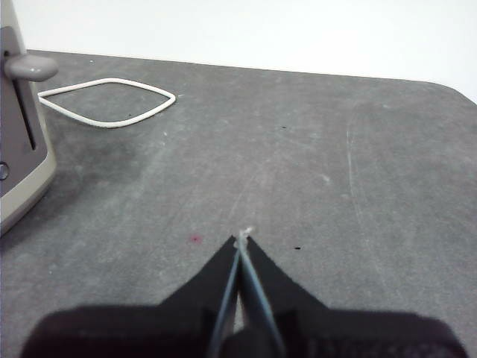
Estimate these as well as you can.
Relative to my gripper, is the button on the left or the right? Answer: left
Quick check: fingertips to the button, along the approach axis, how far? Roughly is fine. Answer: ~12 centimeters
